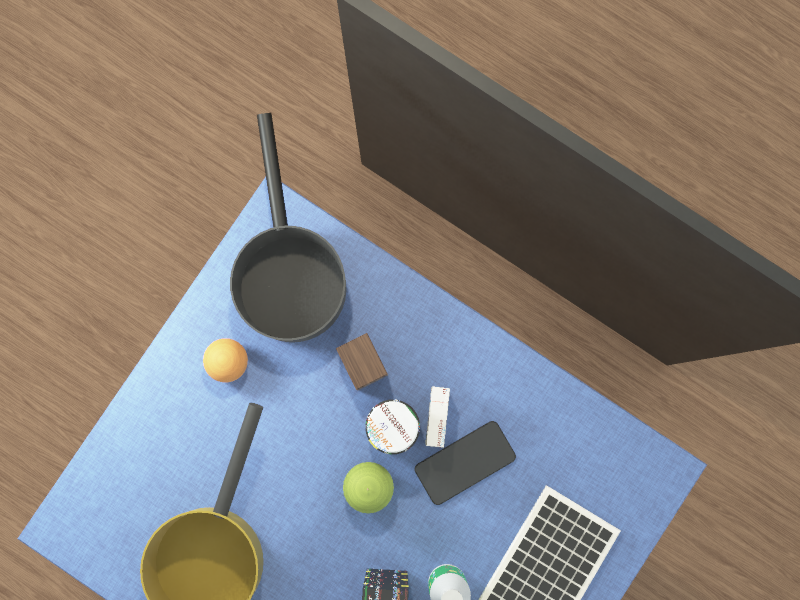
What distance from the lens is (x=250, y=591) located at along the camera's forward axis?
1896 mm

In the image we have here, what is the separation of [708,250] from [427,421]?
496mm

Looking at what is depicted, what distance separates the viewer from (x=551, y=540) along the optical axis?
1.893 metres

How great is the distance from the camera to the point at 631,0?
2917 mm

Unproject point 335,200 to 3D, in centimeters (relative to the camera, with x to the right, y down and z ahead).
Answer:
(-14.7, -22.7, 287.5)

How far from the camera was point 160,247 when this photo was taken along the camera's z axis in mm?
2865

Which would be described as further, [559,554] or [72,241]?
[72,241]

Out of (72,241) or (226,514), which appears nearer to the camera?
(226,514)

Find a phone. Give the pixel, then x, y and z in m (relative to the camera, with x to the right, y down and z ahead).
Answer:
(465, 462), at (0.099, 0.247, 1.909)

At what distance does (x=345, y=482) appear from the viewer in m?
1.864

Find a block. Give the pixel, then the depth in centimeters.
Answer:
[361,361], 185.9 centimeters

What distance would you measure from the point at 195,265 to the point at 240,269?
98.8cm

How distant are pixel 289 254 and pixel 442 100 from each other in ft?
1.090

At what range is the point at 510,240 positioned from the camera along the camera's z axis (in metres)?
2.608

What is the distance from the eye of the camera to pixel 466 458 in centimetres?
191.0

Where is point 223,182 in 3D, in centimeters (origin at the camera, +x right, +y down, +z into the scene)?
(-40.4, -26.9, 287.9)

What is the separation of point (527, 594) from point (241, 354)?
0.559 metres

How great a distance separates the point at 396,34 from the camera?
67.19 inches
